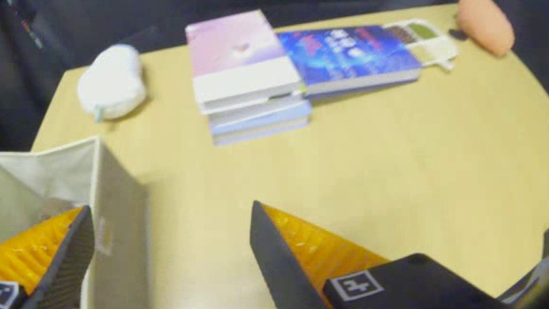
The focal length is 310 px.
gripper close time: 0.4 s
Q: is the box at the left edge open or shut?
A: open
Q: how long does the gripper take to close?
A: 0.4 s
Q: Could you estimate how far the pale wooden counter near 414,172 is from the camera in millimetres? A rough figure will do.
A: Around 463 mm
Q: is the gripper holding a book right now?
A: no
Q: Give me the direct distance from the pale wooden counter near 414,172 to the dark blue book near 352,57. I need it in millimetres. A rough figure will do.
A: Around 256 mm
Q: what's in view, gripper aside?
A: table, books, open box, a white lumpy object, a pinkish-orange object
